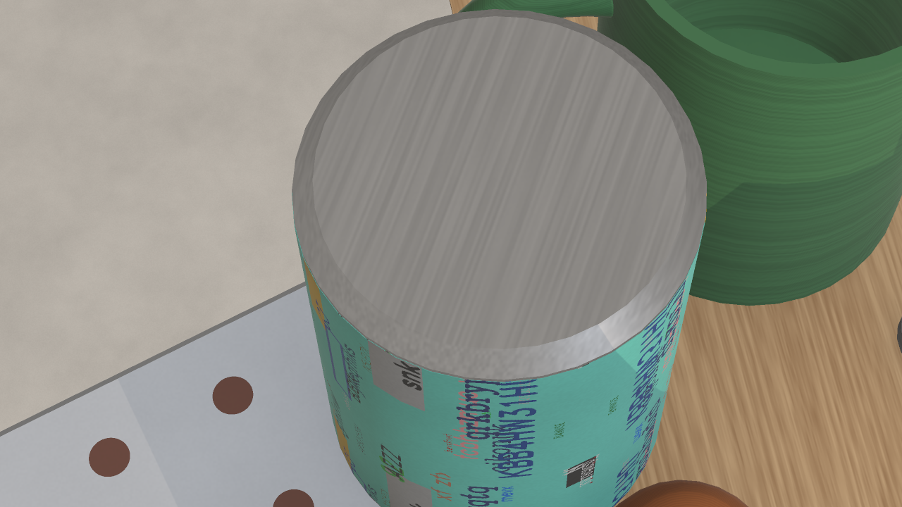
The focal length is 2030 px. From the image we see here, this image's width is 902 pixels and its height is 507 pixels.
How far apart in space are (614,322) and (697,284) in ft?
0.386

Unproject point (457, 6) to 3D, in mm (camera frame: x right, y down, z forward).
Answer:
(2, -61, 501)

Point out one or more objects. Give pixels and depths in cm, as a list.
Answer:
- mug (774, 128): 39.0 cm

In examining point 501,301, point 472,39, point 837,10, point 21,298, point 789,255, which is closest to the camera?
point 501,301

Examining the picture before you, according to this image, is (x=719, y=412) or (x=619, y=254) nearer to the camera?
(x=619, y=254)

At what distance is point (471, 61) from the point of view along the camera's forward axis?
36.8 cm

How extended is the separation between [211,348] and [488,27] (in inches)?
5.10

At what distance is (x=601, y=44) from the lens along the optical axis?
0.369 meters

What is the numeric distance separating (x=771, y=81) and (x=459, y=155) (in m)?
0.061

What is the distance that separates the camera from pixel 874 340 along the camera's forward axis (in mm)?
462

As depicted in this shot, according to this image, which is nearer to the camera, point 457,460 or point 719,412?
point 457,460

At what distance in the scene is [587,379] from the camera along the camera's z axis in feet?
1.163

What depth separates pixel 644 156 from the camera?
359mm

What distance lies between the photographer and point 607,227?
0.353m

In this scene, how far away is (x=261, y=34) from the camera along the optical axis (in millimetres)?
1382

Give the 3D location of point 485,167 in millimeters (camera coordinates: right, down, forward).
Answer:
(6, -15, 358)

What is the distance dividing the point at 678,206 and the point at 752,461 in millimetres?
113

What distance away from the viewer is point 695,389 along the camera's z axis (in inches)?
18.02
